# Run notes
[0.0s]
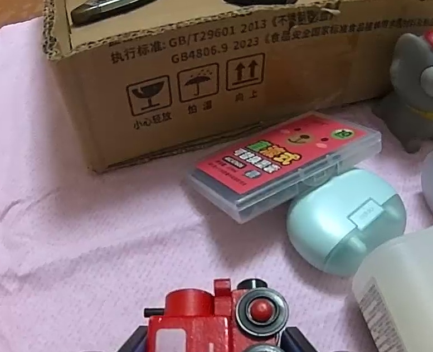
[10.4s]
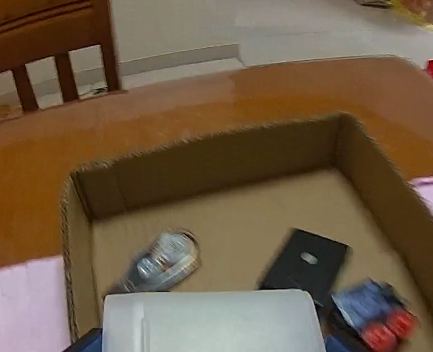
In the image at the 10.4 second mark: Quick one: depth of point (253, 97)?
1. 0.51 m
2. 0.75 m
1
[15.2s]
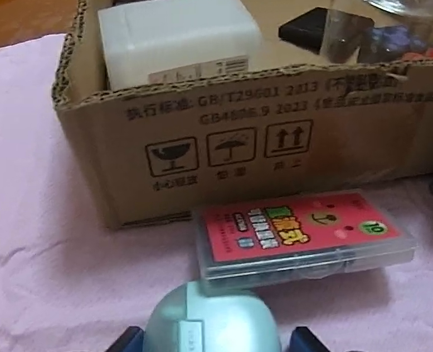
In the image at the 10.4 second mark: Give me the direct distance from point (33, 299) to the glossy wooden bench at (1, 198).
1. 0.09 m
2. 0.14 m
2
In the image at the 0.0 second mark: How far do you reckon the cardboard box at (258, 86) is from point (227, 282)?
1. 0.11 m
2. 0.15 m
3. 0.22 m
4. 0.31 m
1
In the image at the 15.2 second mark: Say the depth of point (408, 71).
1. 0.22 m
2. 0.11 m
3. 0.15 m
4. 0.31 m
3
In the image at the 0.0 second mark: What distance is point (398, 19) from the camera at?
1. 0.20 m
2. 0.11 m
1
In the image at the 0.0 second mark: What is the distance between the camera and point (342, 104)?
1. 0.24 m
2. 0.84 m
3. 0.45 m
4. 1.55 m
1
